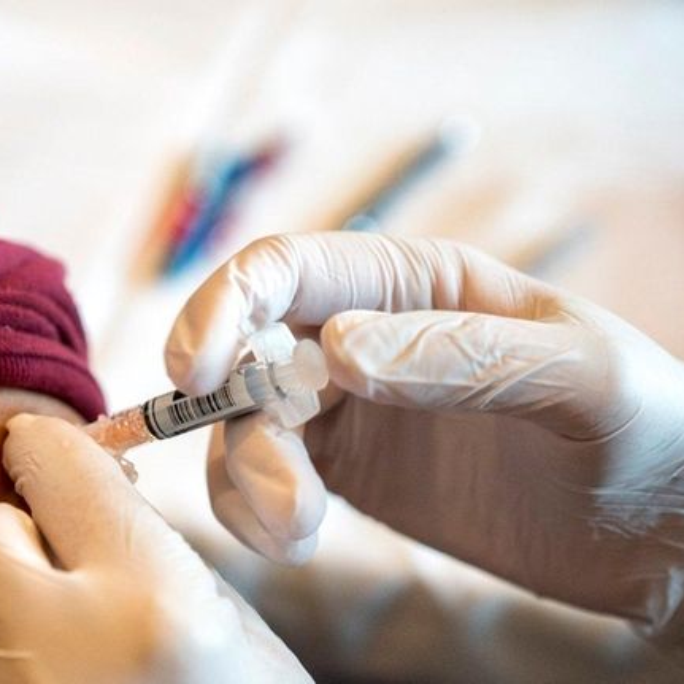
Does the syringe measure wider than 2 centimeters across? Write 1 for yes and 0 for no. 0
